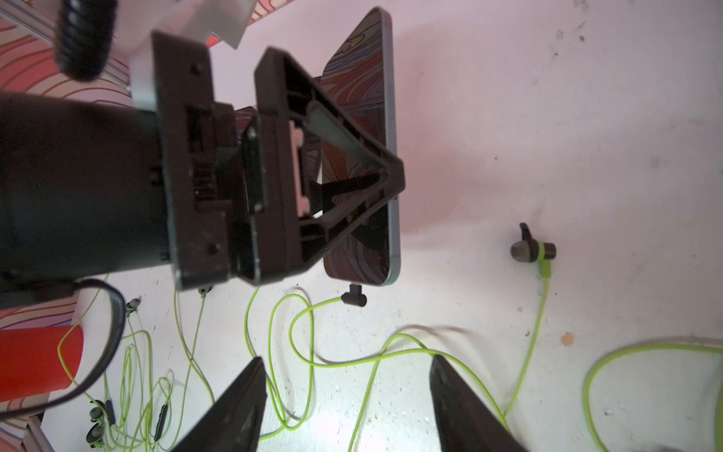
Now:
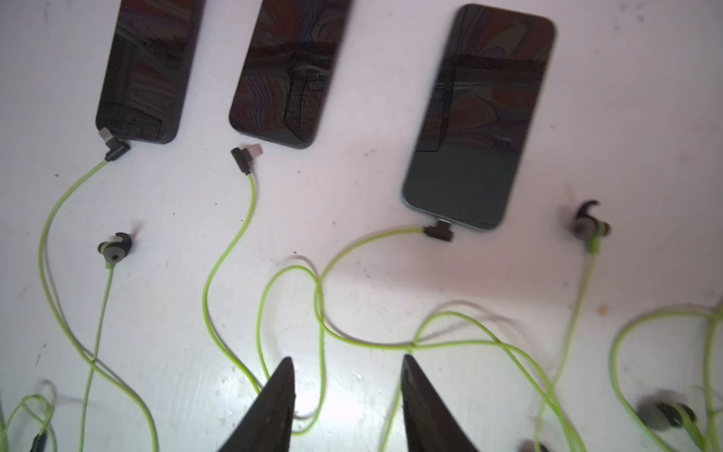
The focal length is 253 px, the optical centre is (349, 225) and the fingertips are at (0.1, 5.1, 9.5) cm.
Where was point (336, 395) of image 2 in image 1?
[322, 402]
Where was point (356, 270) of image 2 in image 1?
[336, 297]
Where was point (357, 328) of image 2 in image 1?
[336, 347]
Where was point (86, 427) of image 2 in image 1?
[184, 403]
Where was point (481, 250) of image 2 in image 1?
[432, 277]
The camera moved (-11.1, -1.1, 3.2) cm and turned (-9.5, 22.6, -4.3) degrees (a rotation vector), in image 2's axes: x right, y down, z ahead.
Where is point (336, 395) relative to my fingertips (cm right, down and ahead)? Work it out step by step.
Match in image 1: (322, 402)
Lens distortion: small
With the camera's turn undone = (322, 402) rotated by (9.5, -22.6, 4.3) degrees = (206, 358)
Disparity in x = 206 - 336 = -130 px
Pixels from centre = 206 - 349 = -143 px
Depth = (focal length × move right - pixels from centre × move ahead) / disparity = (253 × (-11.1) - (-143) × 3.2) / (-130) = (-2808.3 - (-457.6)) / (-130) = -2350.7 / (-130) = 18.1 cm
Right of the camera ≈ -0.9 cm
Down from the camera ≈ 11.3 cm
Offset = (right, down, depth) - fingertips = (-0.9, 11.3, 18.1) - (0.1, 5.1, 9.5) = (-1.0, 6.2, 8.6) cm
Would the fingertips close on that exact spot? no
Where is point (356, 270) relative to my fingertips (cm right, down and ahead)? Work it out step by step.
Match in image 1: (336, 297)
Lens distortion: small
With the camera's turn undone = (336, 297) rotated by (9.5, -22.6, 4.3) degrees = (226, 253)
Disparity in x = 226 - 356 = -130 px
Pixels from centre = 226 - 349 = -123 px
Depth = (focal length × move right - pixels from centre × move ahead) / disparity = (253 × (-11.1) - (-123) × 3.2) / (-130) = (-2808.3 - (-393.6)) / (-130) = -2414.7 / (-130) = 18.6 cm
Right of the camera ≈ 0.5 cm
Down from the camera ≈ 3.0 cm
Offset = (right, down, depth) - fingertips = (0.5, 3.0, 18.6) - (0.1, 5.1, 9.5) = (0.4, -2.1, 9.1) cm
Would the fingertips close on that exact spot? no
